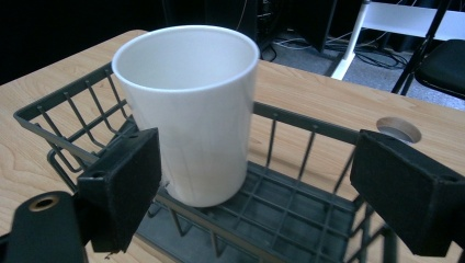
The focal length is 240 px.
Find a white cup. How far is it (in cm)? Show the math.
Position in the image: (184, 67)
Opposite edges: (171, 28), (240, 185)
Size in the image = √((240 - 171)² + (185 - 28)²) = 171 px
True size ≈ 11.2 cm
Distance from the camera = focal length · true size / size in the image = 240 · 11.2 / 171 = 15.7 cm
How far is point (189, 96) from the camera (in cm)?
9.7
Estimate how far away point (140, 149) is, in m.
0.077
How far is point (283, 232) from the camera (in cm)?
16.9
